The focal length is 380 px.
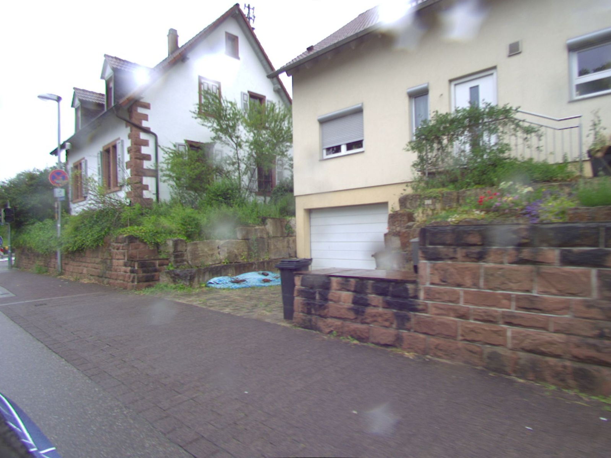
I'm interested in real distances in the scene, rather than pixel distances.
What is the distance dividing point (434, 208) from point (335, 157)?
15.2ft

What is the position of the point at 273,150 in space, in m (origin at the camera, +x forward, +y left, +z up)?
(14.31, 1.20, 2.86)

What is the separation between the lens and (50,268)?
1526cm

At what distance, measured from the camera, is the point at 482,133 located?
7234mm

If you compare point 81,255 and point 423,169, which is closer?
point 423,169

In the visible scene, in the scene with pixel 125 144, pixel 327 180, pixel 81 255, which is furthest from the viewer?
pixel 125 144

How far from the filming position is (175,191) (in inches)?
624

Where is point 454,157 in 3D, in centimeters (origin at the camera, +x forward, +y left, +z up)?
(759, -301, 139)

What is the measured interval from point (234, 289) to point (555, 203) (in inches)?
283

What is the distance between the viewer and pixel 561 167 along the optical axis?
6.19 meters

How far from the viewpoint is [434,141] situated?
814 centimetres

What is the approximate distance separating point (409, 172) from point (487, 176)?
2783 mm

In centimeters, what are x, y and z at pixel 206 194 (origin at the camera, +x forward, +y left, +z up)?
(1388, 356, 122)

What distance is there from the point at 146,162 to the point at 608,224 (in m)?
14.7

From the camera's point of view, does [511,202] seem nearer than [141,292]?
Yes

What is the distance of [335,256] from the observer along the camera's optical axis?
11838 millimetres

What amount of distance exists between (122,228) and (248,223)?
3.72m

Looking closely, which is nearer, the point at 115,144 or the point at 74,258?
the point at 74,258

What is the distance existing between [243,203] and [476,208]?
909cm

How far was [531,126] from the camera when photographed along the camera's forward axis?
263 inches

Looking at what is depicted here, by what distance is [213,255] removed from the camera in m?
10.7

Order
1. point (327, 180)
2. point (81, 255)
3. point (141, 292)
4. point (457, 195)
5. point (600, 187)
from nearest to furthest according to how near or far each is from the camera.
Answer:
point (600, 187), point (457, 195), point (141, 292), point (327, 180), point (81, 255)

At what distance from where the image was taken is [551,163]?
6211 mm
